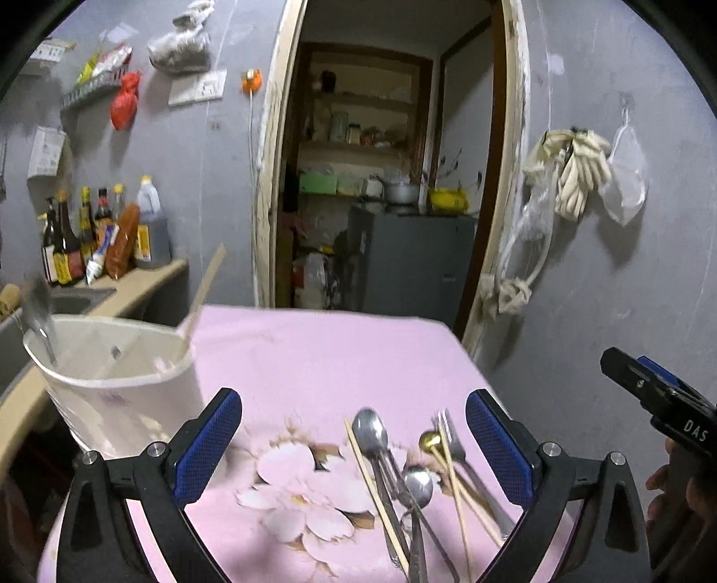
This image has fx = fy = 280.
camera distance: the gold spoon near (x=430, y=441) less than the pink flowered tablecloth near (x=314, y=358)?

yes

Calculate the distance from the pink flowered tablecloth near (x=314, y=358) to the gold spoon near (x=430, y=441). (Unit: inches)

7.3 inches

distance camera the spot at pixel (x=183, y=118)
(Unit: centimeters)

50.1 centimeters

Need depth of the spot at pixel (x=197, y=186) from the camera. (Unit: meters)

0.602 meters

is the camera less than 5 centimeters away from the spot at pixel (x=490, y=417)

no

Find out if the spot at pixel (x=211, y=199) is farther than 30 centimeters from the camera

yes

